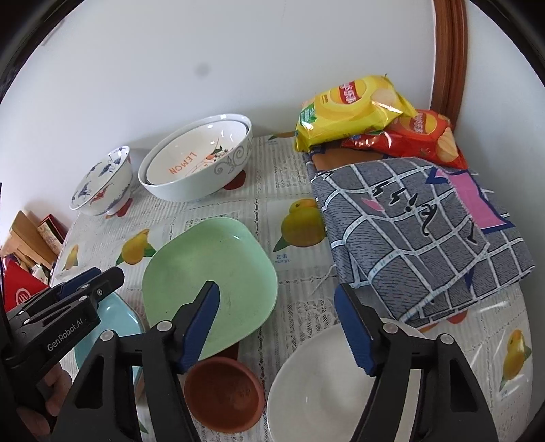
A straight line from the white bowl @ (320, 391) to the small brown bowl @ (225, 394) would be 8.5 cm long.
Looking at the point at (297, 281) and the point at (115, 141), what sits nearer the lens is the point at (297, 281).
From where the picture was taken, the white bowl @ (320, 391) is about 12.2 cm away.
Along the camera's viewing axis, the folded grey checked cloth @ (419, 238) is 17.1 cm out.
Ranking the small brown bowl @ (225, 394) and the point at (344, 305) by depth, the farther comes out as the small brown bowl @ (225, 394).
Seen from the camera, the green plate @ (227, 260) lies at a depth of 23.3 cm.
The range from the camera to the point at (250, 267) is 22.4 cm.
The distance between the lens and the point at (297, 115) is 37.5 cm.
